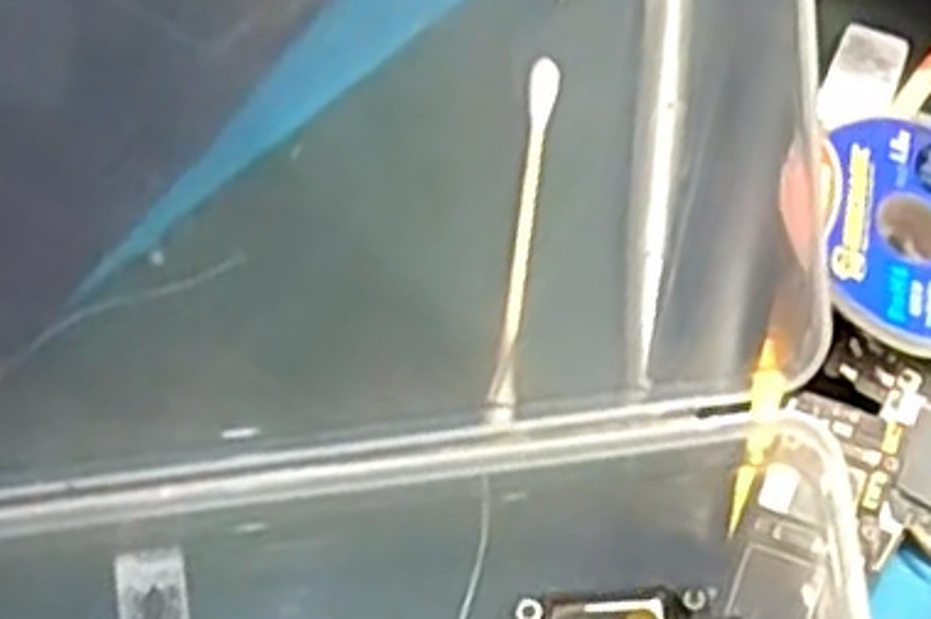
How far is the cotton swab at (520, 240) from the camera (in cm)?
24.7
